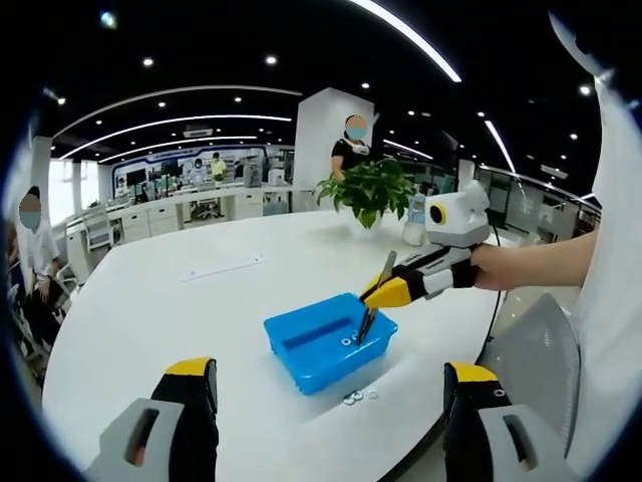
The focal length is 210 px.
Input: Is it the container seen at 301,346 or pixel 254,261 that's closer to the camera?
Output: the container seen at 301,346
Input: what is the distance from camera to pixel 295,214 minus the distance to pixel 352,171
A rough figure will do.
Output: approximately 0.44 m
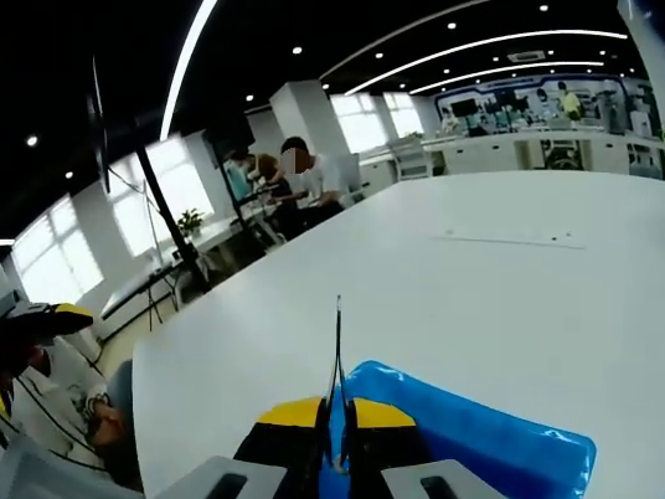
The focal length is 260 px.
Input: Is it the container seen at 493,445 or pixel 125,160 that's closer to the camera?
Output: the container seen at 493,445
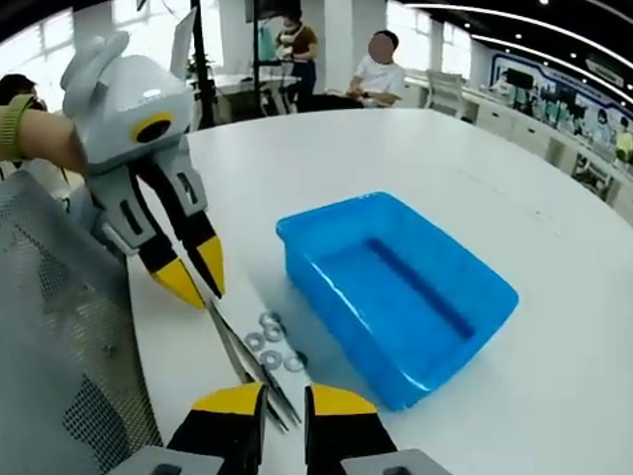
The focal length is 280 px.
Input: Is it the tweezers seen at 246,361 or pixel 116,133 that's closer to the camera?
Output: pixel 116,133
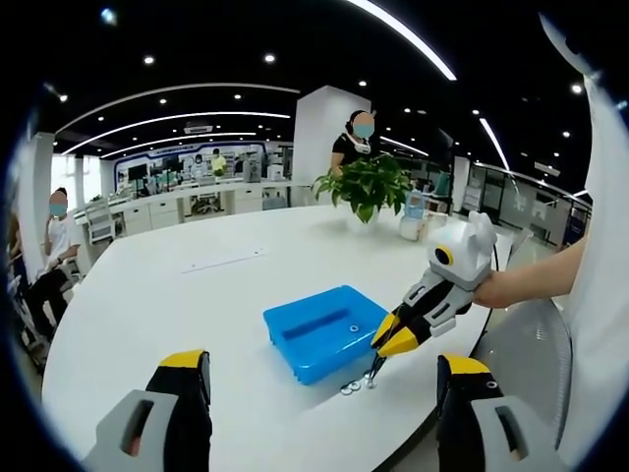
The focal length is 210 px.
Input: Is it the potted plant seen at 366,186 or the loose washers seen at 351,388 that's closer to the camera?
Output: the loose washers
